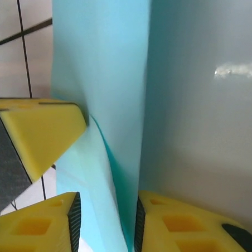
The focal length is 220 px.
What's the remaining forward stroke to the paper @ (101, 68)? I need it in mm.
36
